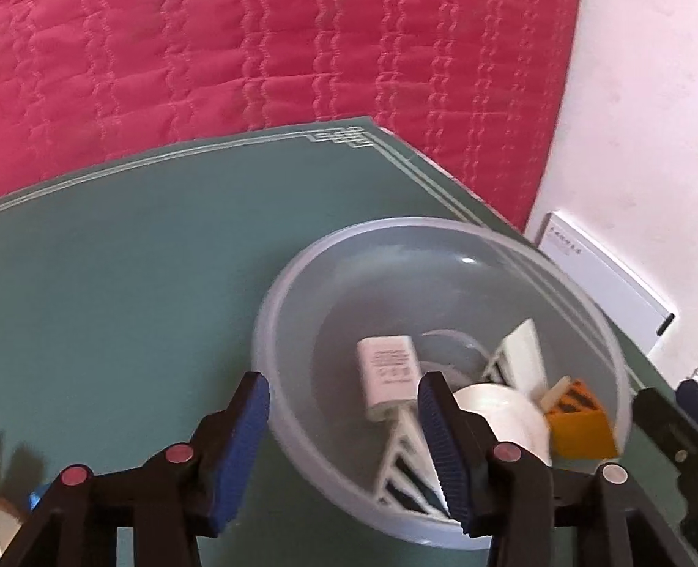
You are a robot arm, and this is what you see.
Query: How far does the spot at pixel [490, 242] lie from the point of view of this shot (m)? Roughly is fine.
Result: Approx. 0.27m.
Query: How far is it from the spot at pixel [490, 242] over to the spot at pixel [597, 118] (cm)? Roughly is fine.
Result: Approx. 66cm.
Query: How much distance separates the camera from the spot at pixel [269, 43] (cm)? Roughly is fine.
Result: Approx. 41cm.
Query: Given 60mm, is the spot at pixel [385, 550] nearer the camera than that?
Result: Nope.
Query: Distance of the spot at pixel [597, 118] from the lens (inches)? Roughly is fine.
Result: Approx. 25in.
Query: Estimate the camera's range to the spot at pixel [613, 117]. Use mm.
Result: Approx. 607mm.
